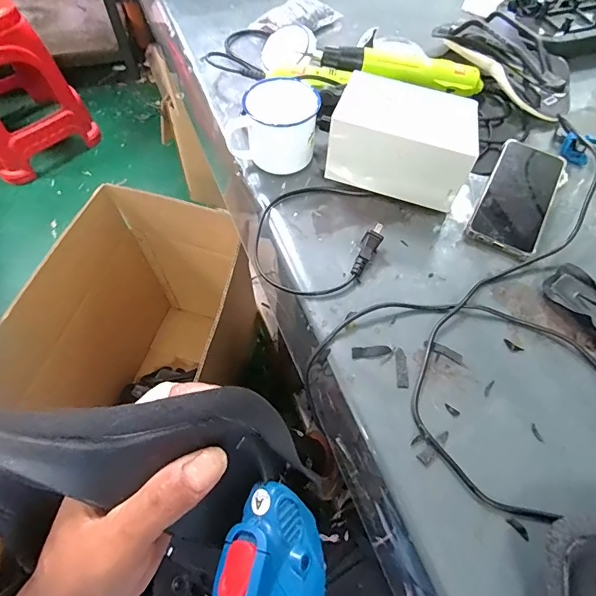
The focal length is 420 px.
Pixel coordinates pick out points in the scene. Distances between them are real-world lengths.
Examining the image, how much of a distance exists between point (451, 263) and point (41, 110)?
6.418 ft

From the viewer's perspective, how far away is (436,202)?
48.9cm

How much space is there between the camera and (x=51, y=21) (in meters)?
1.862

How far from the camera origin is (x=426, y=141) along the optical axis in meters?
0.433

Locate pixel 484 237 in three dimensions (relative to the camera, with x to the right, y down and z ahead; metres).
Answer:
(0.216, -0.070, 0.477)

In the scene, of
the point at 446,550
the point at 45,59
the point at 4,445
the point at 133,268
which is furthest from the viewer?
the point at 45,59

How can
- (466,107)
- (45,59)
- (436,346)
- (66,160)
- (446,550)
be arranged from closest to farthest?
(446,550) → (436,346) → (466,107) → (45,59) → (66,160)

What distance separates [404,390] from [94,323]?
78.5 centimetres

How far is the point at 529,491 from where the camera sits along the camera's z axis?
0.349 metres

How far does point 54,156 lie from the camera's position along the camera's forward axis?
5.328 ft

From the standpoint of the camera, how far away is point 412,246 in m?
0.477

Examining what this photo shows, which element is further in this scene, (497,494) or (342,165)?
(342,165)

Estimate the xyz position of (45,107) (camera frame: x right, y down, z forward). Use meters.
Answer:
(-1.055, -0.802, 1.756)

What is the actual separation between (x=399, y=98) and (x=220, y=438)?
42.2cm

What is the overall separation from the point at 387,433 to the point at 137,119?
1797mm

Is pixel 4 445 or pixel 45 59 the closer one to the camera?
pixel 4 445

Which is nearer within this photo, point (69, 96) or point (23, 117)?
point (69, 96)

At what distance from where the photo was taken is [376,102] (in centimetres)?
45.7

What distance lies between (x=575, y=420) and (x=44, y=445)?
0.421 meters

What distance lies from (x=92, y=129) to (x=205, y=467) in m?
1.803

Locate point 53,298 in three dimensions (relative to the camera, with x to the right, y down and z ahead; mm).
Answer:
(-473, -1, 831)

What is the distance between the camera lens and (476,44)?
0.608 meters

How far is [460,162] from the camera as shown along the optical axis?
431 mm
